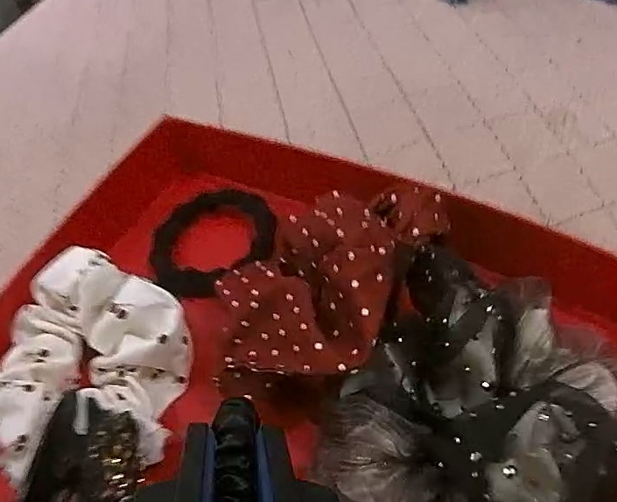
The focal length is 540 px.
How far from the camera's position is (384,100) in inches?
11.25

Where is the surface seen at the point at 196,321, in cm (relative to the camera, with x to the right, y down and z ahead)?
(-4.5, 2.8, 21.0)

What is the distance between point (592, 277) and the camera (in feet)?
0.571

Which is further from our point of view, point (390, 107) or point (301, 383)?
point (390, 107)

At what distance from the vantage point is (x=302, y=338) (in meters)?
0.141

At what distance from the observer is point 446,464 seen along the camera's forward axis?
0.416 ft

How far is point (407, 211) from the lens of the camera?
16.5cm

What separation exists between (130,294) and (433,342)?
0.104 metres

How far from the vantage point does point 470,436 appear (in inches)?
4.85

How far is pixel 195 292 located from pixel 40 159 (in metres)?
0.178

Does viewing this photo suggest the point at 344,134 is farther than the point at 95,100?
No

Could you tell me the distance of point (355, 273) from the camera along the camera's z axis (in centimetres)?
13.9

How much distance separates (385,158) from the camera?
0.257m

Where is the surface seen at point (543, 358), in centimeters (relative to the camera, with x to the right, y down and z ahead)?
(6.8, 2.9, 14.1)

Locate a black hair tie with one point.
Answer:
(236, 456)

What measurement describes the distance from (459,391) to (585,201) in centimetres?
14.2

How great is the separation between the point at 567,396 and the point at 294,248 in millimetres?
91

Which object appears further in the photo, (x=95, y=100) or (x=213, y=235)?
(x=95, y=100)
